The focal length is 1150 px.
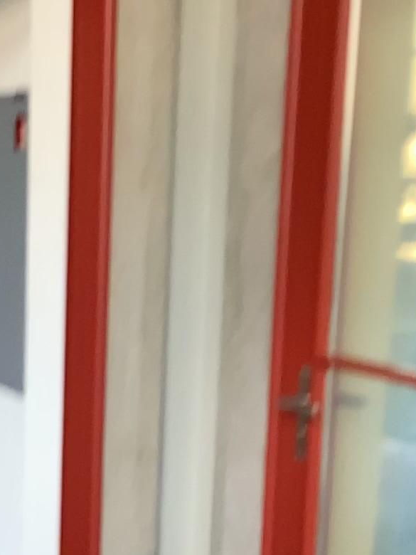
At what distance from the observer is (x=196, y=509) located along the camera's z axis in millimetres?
3012

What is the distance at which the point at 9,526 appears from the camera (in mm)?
3450

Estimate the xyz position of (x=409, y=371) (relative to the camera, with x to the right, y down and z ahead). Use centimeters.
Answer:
(48, 23, 276)

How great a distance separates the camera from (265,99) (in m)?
2.85

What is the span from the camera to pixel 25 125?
331 cm

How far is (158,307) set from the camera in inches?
116

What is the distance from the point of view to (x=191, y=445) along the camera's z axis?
300 cm

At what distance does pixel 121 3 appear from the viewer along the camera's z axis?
2831mm

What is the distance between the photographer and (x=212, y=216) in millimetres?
2961

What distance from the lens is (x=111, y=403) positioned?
290 centimetres
